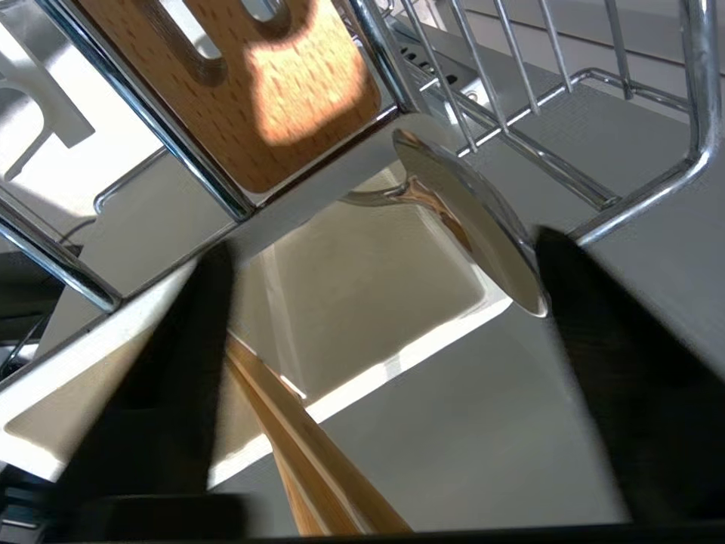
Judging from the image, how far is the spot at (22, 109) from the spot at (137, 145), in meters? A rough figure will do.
About 0.14 meters
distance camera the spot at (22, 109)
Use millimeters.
About 611 millimeters
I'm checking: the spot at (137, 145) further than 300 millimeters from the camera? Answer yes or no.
Yes
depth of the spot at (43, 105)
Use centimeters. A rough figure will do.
About 61 centimeters
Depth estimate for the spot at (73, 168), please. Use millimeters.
About 667 millimeters
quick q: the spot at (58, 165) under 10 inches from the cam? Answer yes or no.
No
